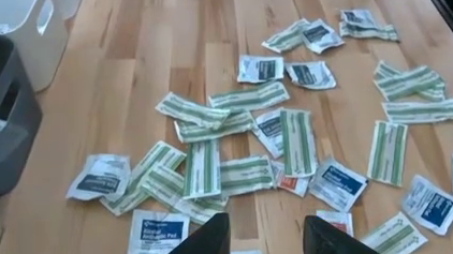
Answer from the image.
Counting items across the picture from one side, which side, right or left, should you count from for the green-and-white strip packet at <207, 117> to be counted before the white packet at <430, 206>?
A: right B: left
B
Sweeping the green-and-white strip packet at <207, 117> away from the white packet at <430, 206> means moving it which way in the image, right or left?
A: right B: left
B
